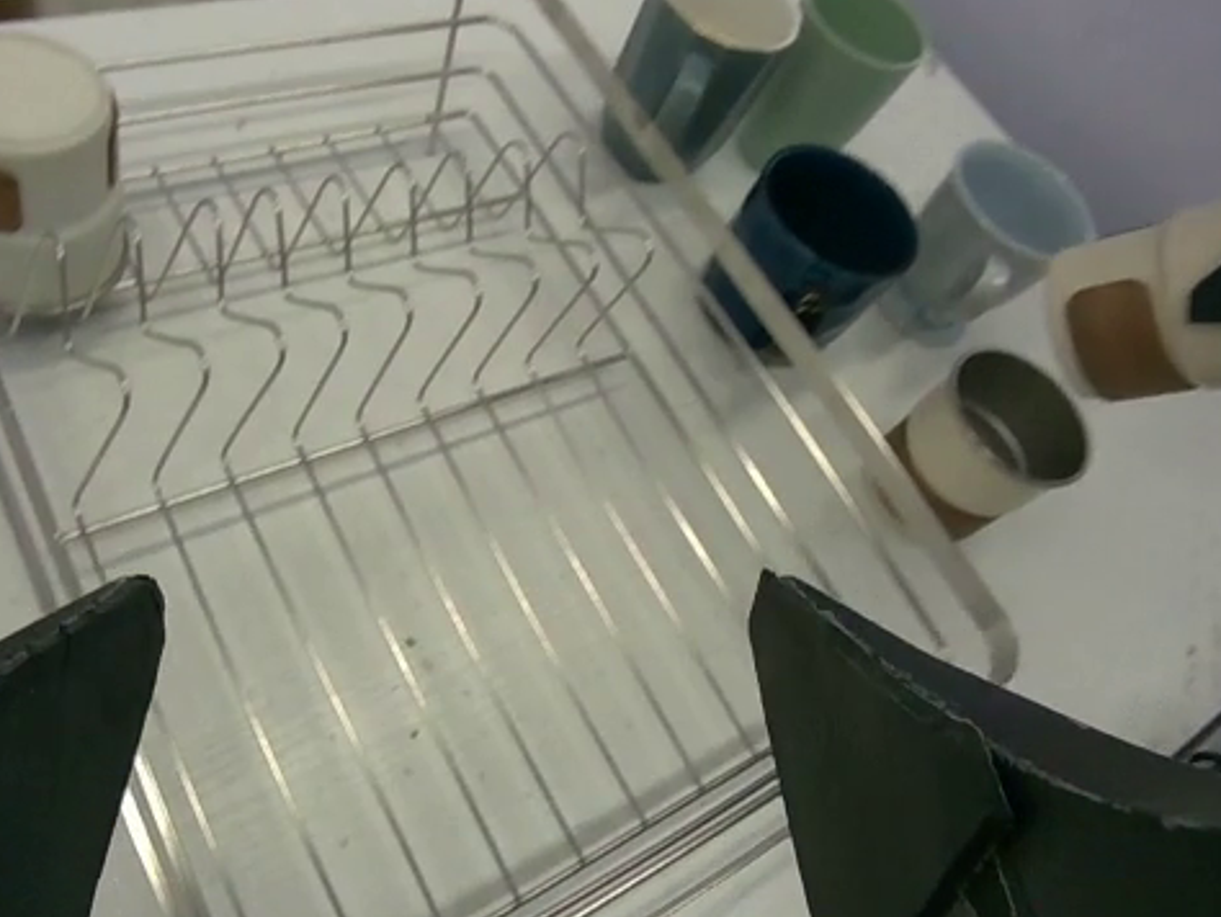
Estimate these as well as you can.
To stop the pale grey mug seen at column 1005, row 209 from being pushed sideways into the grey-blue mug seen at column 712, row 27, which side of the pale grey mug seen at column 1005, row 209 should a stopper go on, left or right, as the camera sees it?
Left

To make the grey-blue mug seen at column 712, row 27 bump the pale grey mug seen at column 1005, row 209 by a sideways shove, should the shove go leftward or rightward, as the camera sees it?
Rightward

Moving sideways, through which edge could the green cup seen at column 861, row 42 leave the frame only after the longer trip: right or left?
Left

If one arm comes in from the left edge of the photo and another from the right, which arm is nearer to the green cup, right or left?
Right

